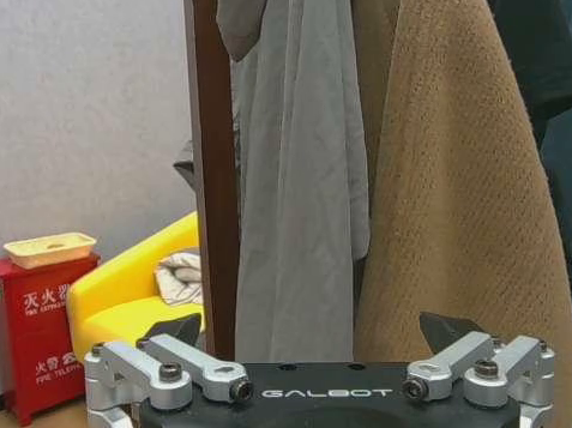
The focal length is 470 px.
**Question:** How much extra depth does the spot at pixel 17,194 have over the spot at pixel 339,134 (inches)?
**Answer:** 57.6

**Question:** How much extra depth does the spot at pixel 170,42 have over the spot at pixel 350,348 (inches)?
**Answer:** 71.5

**Question:** What's the distance to the spot at pixel 453,296 from the camera position (inches)?
**Answer:** 14.0

**Question:** Next, the distance between the spot at pixel 453,296 and the spot at pixel 79,132. [inches]
**Answer:** 74.1

